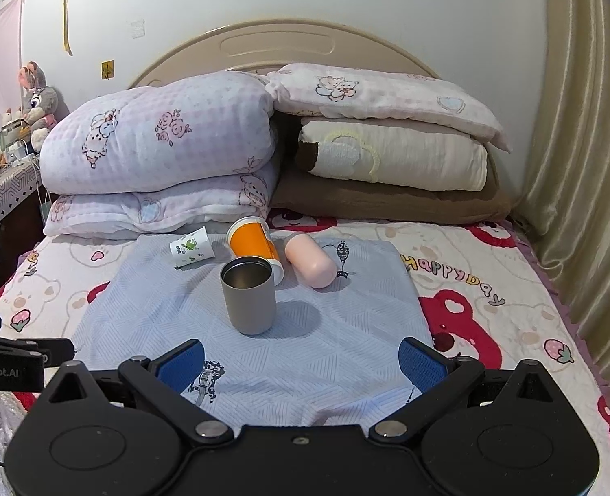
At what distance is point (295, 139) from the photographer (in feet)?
2.577

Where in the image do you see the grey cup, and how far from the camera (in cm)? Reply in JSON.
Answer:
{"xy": [249, 297], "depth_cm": 39.9}

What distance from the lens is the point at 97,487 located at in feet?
0.096

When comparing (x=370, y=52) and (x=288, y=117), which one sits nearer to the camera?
(x=288, y=117)

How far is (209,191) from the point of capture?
0.633 meters

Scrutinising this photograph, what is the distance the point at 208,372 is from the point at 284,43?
39.86 inches

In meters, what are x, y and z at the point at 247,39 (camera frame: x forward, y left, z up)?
(0.868, 0.194, 0.737)

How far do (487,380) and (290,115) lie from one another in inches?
30.08

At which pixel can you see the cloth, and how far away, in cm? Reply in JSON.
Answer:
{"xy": [344, 336], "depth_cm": 44.8}

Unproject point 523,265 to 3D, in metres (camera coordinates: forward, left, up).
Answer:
(0.625, -0.556, -0.031)

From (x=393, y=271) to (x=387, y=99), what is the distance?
394mm

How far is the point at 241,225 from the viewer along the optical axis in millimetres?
573

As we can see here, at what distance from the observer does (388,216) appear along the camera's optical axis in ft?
2.457

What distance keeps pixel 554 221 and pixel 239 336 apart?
1.195 metres

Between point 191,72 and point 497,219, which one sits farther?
point 191,72

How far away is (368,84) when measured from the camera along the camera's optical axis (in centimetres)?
64.4

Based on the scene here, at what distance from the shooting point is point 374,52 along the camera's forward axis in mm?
869

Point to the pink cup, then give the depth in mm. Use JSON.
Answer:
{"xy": [310, 263], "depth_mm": 522}

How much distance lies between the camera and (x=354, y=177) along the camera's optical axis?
0.712 metres
